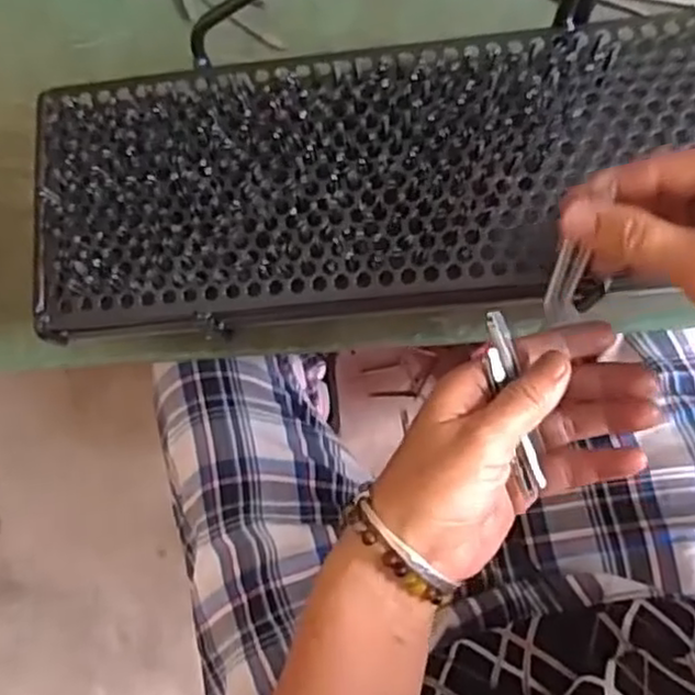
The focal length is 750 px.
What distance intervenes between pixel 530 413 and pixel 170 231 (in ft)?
0.693

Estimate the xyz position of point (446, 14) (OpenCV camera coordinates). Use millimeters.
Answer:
(65, -222, 483)

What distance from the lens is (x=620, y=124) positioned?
0.385 m

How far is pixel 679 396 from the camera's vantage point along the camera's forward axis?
0.483 metres

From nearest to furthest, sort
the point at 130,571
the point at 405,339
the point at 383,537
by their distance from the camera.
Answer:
the point at 383,537 → the point at 405,339 → the point at 130,571

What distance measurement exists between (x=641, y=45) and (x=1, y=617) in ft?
3.666

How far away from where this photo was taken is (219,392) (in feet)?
1.786

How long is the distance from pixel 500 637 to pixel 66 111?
0.385 meters

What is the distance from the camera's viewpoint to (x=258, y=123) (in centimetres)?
40.1

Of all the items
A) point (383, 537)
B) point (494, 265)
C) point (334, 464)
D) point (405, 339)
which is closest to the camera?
point (383, 537)

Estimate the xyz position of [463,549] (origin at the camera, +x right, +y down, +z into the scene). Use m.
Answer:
(0.049, 0.085, 0.322)

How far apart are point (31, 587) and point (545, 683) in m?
0.921

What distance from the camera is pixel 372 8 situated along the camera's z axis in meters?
0.486

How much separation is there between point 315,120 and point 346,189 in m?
0.042

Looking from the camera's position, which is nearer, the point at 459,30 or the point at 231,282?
the point at 231,282

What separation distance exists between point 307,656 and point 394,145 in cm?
25.0

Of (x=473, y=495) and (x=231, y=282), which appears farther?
(x=231, y=282)

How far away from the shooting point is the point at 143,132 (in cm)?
40.8

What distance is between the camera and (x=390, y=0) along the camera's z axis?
0.485 metres

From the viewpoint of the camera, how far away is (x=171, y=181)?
40.3cm

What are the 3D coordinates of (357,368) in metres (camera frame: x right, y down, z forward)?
(0.014, 0.028, 1.091)

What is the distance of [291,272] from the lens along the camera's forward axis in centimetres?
39.5

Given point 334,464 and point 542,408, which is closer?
point 542,408
